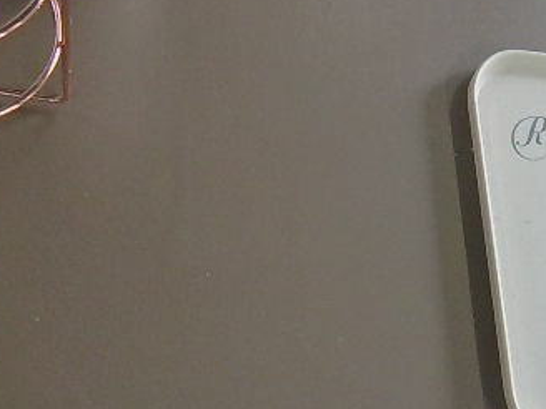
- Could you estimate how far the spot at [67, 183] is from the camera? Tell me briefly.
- Depth: 14.0 inches.
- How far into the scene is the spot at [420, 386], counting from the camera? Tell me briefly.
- 14.5 inches, roughly.
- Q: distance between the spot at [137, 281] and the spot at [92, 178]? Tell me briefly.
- The distance is about 2.0 inches.
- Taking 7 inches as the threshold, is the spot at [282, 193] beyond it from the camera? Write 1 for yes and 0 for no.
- 1
